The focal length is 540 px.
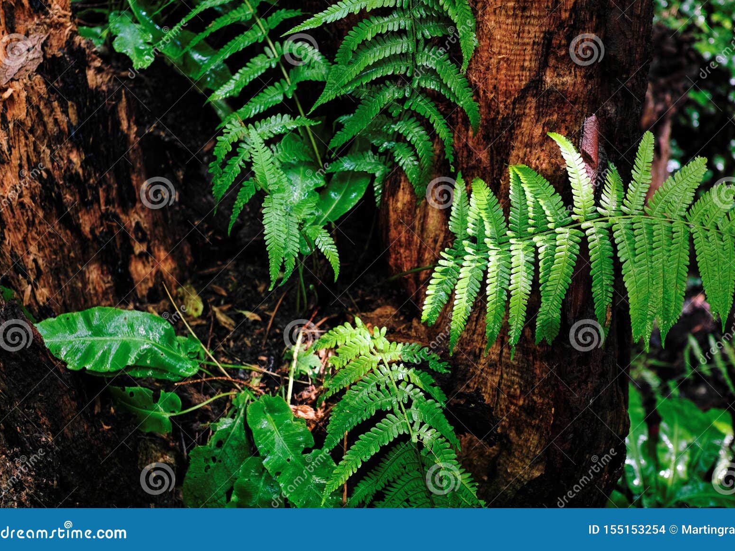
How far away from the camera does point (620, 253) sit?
198 cm

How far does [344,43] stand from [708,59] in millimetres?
4070

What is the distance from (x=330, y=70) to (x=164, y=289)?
1379 millimetres

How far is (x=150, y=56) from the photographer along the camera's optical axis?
8.25ft

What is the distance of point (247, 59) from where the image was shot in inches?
109

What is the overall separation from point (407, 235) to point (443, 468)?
1.02 m

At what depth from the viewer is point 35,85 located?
2332 mm

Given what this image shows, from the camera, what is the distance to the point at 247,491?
88.0 inches

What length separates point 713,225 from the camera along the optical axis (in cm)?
202

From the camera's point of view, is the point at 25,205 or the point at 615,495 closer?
the point at 25,205

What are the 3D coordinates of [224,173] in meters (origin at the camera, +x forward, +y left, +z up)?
(2.35, 0.62, 0.44)

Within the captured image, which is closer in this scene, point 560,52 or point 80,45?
point 560,52

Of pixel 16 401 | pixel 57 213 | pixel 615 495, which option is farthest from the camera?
pixel 615 495

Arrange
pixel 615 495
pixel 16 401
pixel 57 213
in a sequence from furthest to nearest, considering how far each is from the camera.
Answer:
pixel 615 495 → pixel 57 213 → pixel 16 401

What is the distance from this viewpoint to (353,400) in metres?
2.08

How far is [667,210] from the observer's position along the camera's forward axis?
204 centimetres

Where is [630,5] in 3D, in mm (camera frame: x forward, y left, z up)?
(2009, -980, 1006)

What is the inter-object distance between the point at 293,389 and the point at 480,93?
153 cm

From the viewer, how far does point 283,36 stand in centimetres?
258

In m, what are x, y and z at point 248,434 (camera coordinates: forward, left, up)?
(2.40, 0.53, -0.70)

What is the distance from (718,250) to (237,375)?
209cm

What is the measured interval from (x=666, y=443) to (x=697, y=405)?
950 millimetres
